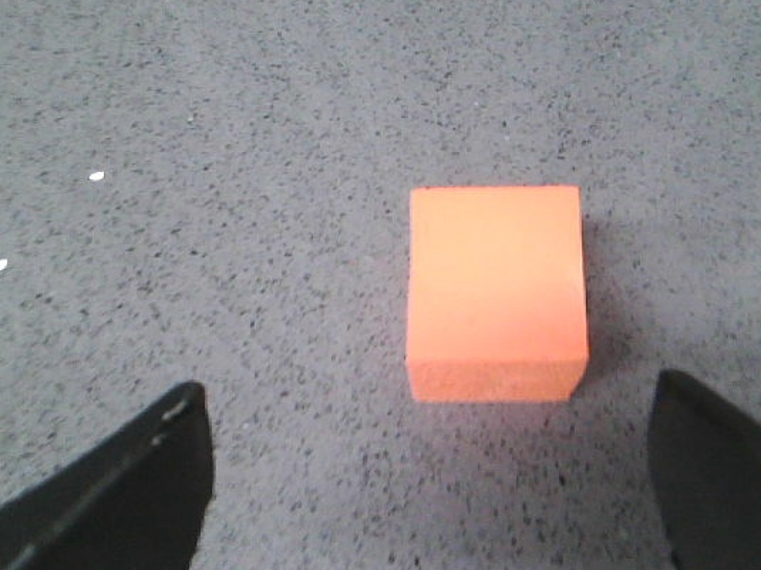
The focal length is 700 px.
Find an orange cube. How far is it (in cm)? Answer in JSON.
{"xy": [497, 312], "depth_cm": 22.7}
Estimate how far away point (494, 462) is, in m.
0.266
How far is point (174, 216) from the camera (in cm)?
31.6
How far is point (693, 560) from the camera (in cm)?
10.0
